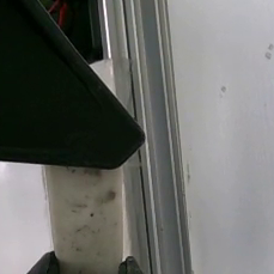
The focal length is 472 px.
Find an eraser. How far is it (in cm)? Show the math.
Position in the image: (86, 238)
Opposite edges: (53, 237), (122, 237)
Size in the image = 122 - 53 = 69 px
True size: about 2.0 cm
Distance = focal length * true size / size in the image = 472 * 2.0 / 69 = 13.7 cm
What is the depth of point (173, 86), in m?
0.36
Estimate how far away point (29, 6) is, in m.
0.10
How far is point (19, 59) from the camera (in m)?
0.11
